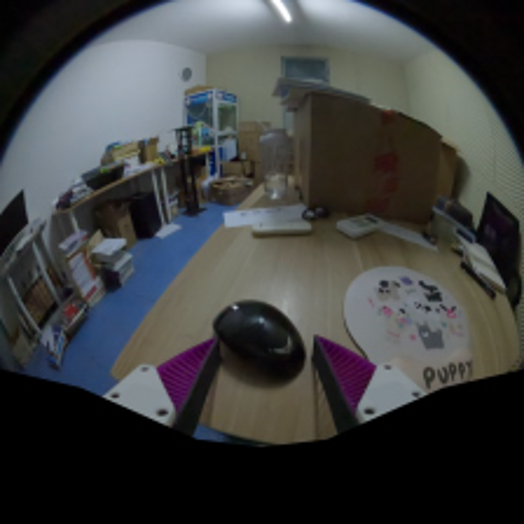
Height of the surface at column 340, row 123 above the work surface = 9.4 inches
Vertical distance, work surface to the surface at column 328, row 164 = 5.0 inches
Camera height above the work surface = 7.5 inches
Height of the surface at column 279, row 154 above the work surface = 5.3 inches
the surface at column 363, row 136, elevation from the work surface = 8.6 inches
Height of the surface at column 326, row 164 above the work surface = 5.0 inches
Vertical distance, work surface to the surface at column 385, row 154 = 7.2 inches
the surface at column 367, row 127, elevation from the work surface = 9.6 inches
